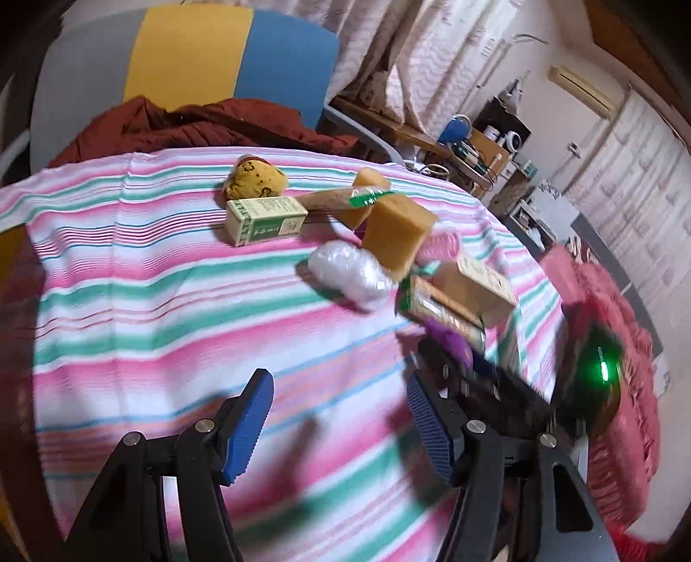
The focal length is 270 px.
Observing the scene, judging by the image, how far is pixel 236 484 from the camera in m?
0.111

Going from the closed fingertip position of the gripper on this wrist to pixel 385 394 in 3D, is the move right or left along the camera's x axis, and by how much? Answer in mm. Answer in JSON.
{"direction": "right", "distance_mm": 33}

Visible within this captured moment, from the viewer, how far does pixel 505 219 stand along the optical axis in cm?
223.6

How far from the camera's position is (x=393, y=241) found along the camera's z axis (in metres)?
0.233

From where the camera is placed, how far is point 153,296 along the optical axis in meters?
0.160

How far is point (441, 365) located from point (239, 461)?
155 millimetres

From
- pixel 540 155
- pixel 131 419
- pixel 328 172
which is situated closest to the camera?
pixel 131 419

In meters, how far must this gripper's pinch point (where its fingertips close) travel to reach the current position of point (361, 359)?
0.065

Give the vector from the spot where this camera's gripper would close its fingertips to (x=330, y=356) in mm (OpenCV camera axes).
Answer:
(-6, 3, 54)

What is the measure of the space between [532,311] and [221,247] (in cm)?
48.8

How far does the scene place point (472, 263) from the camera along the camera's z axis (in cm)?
27.1

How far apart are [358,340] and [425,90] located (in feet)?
5.121

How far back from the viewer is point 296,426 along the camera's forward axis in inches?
5.68

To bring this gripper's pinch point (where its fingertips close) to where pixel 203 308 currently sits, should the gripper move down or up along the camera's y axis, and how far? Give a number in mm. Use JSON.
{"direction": "up", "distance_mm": 31}

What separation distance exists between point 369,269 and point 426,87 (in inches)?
59.38

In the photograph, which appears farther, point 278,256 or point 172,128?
point 172,128

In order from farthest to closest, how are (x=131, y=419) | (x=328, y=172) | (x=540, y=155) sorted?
(x=540, y=155) → (x=328, y=172) → (x=131, y=419)

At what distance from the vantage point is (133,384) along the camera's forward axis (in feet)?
0.387

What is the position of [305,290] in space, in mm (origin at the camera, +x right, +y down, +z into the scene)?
(-28, -10, 215)

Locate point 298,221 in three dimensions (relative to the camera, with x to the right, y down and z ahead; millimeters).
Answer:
(-39, -75, 241)

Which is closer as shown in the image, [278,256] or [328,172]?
[278,256]

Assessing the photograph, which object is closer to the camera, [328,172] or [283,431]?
[283,431]

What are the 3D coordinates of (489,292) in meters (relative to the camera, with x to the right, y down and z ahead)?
(0.164, -0.010, 0.258)

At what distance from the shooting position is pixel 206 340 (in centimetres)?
15.6

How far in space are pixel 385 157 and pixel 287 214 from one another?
2.063 ft

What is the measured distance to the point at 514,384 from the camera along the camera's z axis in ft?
0.596

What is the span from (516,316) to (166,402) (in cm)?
37.0
